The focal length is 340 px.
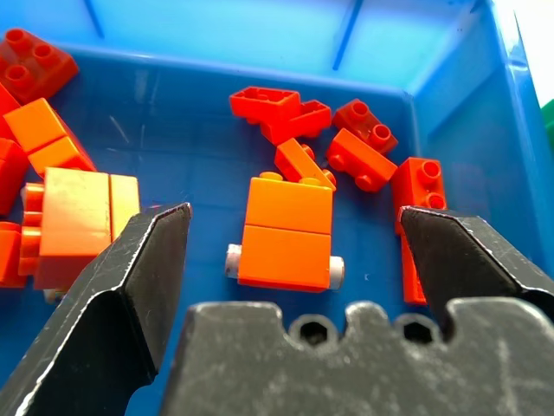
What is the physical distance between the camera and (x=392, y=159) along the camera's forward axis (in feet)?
0.575

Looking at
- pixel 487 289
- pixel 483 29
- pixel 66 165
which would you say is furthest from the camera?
pixel 483 29

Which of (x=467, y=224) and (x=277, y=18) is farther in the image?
(x=277, y=18)

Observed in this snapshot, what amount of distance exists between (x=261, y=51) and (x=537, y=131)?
0.123 m

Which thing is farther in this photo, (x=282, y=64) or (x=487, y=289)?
(x=282, y=64)

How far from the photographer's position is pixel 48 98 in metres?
0.160

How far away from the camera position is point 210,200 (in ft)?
0.508

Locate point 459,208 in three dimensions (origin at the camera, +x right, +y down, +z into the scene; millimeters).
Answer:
(79, 0, 143)

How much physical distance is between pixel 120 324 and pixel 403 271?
0.127 m

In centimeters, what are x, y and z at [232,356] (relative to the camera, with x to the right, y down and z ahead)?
(-0.6, 2.0, 4.6)

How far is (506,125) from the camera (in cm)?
12.7

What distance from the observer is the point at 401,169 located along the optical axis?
0.531ft

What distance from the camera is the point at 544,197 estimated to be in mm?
112

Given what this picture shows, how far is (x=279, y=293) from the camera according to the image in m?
0.144

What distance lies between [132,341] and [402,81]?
18.0cm

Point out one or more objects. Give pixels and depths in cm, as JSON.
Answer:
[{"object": "orange brick", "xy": [288, 234], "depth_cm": 13.0}]

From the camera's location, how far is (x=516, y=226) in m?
0.116

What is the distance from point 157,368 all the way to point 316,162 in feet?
0.401
